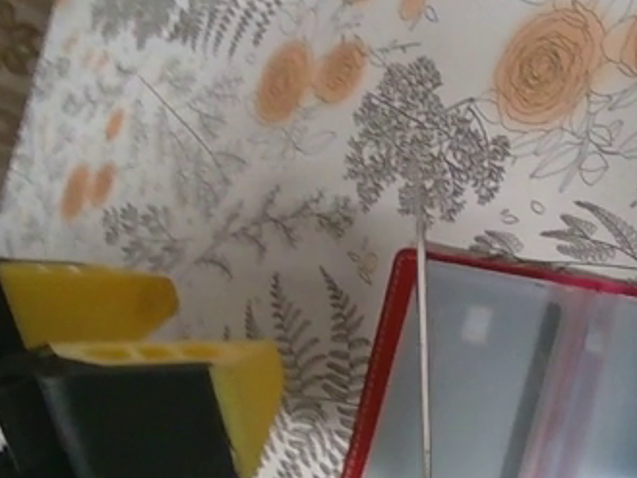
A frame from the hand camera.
Question: need distance point x=35, y=115 to point x=366, y=308
Give it in centimeters. A rough figure will do. Say it as you would aloud.
Answer: forty-three centimetres

Question: Which is at less depth: point x=366, y=308 or point x=109, y=355?
Answer: point x=109, y=355

Question: Checking: how far is point x=560, y=349 from my camera right now, in centimeters? A rough figure will do. Say it as you would aloud.
Answer: twenty centimetres

Question: Does the gap between the lens and point x=167, y=248 exceed 18 centimetres?
Answer: yes

Question: How far do you reckon point x=167, y=248 is from point x=242, y=124, in centimeters? A rough figure will do. Say it as you would aloud.
Answer: eight centimetres

Question: Is point x=568, y=173 at a shallower depth than point x=242, y=124?
Answer: yes

Question: Checking: how far is point x=35, y=115 from my camera right now, in centimeters? A rough figure will do. Say it as you would aloud.
Answer: sixty-two centimetres

Question: How distant is point x=109, y=355 from point x=568, y=173, in centimeters? A rough figure will do. Say it as you would aloud.
Answer: fourteen centimetres

